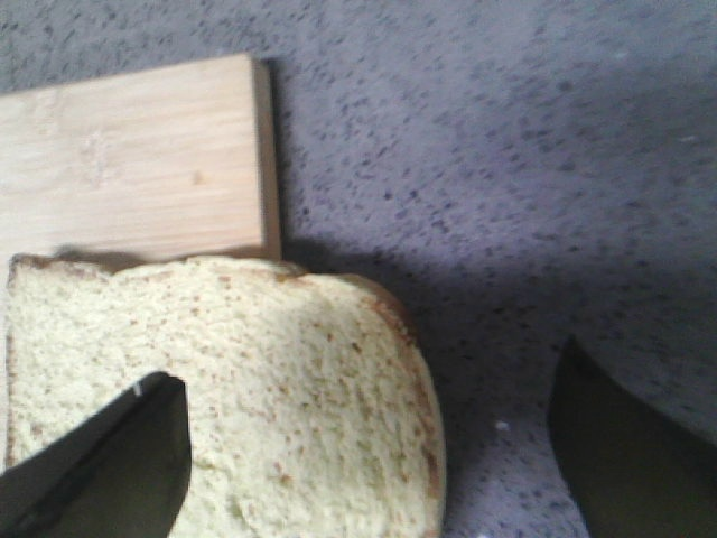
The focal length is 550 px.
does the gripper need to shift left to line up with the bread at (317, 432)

Yep.

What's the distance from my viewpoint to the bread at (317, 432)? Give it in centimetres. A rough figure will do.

About 16 cm.

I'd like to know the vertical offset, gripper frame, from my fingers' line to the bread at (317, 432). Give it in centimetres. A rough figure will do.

Down: 3 cm.

